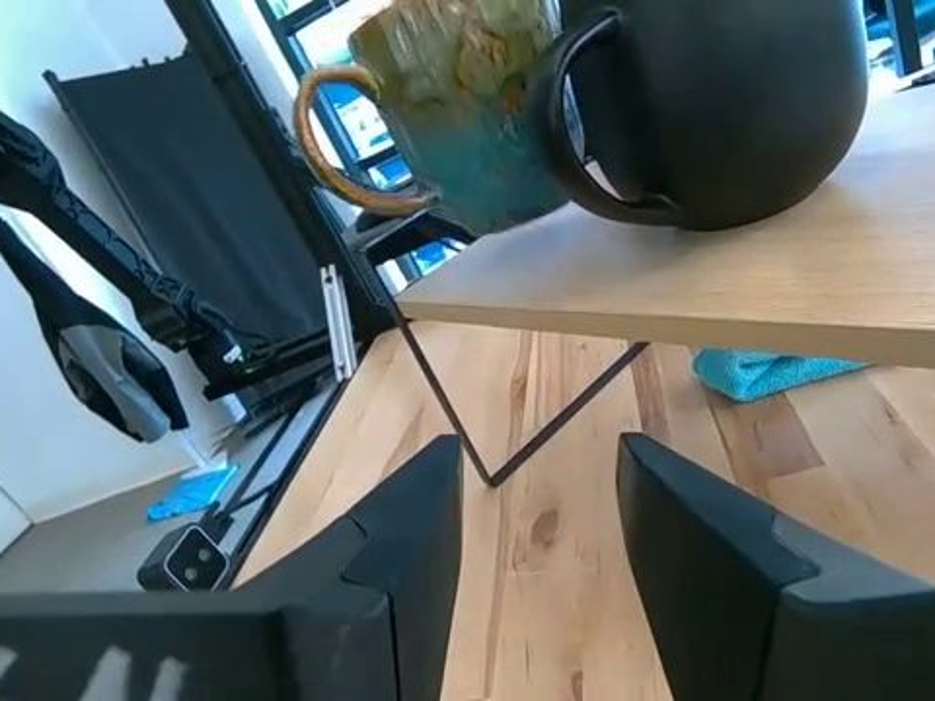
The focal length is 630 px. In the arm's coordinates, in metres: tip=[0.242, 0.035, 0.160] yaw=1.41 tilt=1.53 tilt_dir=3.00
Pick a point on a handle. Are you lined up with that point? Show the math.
Handle: at (595, 32)
Going straight down, the gripper lands: below the picture
Gap right in the picture ≈ 0.052 m
Gap up in the picture ≈ 0.137 m
Picture right, in the arm's axes = (cos(yaw), sin(yaw)) = (cos(1.41), sin(1.41)) = (0.160, 0.987)
Picture up, in the arm's axes = (-sin(yaw), cos(yaw)) = (-0.987, 0.160)
Move = gap right × picture right + gap up × picture up = 0.052 × (0.160, 0.987) + 0.137 × (-0.987, 0.160) = (-0.127, 0.073) m
Goal = tip + move = (0.242, 0.035) + (-0.127, 0.073) = (0.115, 0.108) m
Distance to move = √((-0.127)² + 0.073²) = 0.146 m
Lined up (within 0.02 m)? 0.146 ≥ 0.02, so no
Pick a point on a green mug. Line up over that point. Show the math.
Green mug: at (447, 51)
Going straight down, the gripper lands: below the picture
Gap right in the picture ≈ 0.002 m
Gap up in the picture ≈ 0.199 m
Picture right, in the arm's axes = (cos(yaw), sin(yaw)) = (cos(1.41), sin(1.41)) = (0.160, 0.987)
Picture up, in the arm's axes = (-sin(yaw), cos(yaw)) = (-0.987, 0.160)
Move = gap right × picture right + gap up × picture up = 0.002 × (0.160, 0.987) + 0.199 × (-0.987, 0.160) = (-0.196, 0.034) m
Goal = tip + move = (0.242, 0.035) + (-0.196, 0.034) = (0.046, 0.069) m
Distance to move = √((-0.196)² + 0.034²) = 0.199 m
Lined up already (within 0.02 m)? 0.199 ≥ 0.02, so no
